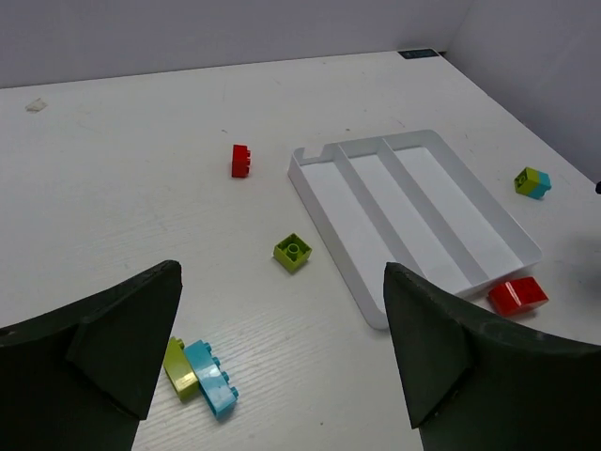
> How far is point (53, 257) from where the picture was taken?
15.4 inches
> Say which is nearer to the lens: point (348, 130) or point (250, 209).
point (250, 209)
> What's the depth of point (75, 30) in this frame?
20.5 inches
